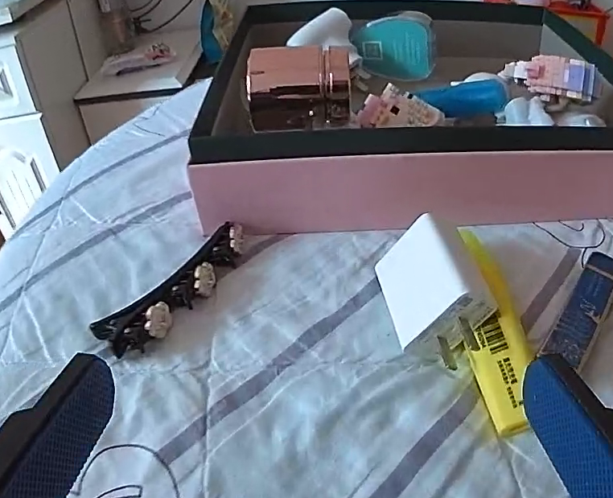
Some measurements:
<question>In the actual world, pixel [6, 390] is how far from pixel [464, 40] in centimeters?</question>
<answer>43.8</answer>
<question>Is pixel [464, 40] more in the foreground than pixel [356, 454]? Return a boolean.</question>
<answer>false</answer>
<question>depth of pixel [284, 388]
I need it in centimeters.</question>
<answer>19.2</answer>
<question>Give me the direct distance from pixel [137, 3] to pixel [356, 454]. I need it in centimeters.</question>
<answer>146.0</answer>
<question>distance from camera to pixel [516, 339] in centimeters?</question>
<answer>18.5</answer>
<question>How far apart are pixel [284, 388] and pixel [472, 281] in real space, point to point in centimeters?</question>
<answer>8.5</answer>
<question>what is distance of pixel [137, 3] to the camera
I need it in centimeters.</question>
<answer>127.8</answer>
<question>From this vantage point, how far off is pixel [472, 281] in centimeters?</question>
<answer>18.5</answer>
